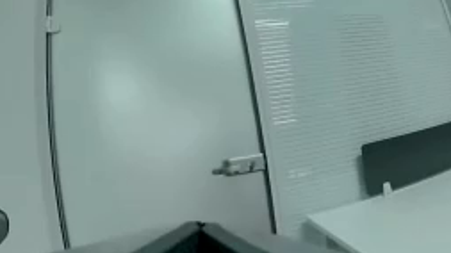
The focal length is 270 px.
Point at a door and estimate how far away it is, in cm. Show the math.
Location: (143, 89)
Endpoints: (45, 87), (247, 65)
Span in the image = sqrt((247 - 45)^2 + (87 - 65)^2) = 203 px
Physical span ≈ 88.4 cm
Depth = focal length * physical span / span in the image = 270 * 88.4 / 203 = 117.6 cm
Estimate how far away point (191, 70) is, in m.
1.12
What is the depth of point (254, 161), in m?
1.05
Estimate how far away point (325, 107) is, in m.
1.11
